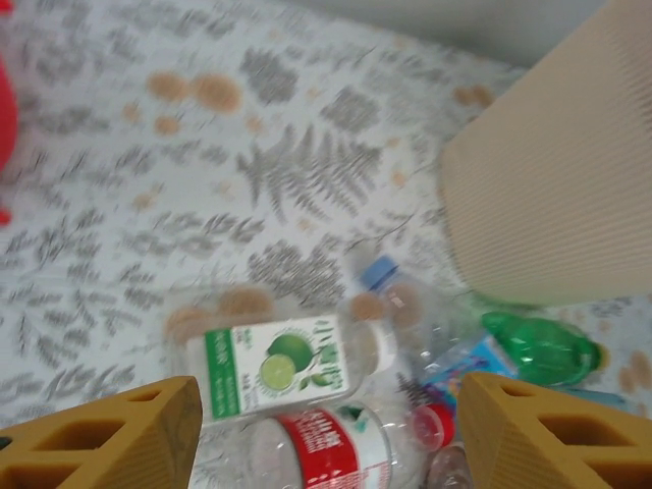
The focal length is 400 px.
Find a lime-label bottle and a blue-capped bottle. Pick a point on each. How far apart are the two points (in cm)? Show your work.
Lime-label bottle: pixel (280, 367), depth ≈ 25.9 cm
Blue-capped bottle: pixel (383, 274), depth ≈ 32.8 cm
Difference across the image ≈ 9.4 cm
Depth difference = 32.8 - 25.9 = 6.9 cm
Straight-line distance = √(difference across the image² + depth difference²) = √(9.4² + 6.9²) = 11.7 cm
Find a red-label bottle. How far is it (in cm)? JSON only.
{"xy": [327, 448], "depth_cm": 22.8}
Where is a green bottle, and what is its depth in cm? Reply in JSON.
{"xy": [540, 345], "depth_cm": 35.7}
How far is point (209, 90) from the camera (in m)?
0.349
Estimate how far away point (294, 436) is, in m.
0.228
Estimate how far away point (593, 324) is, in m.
0.484
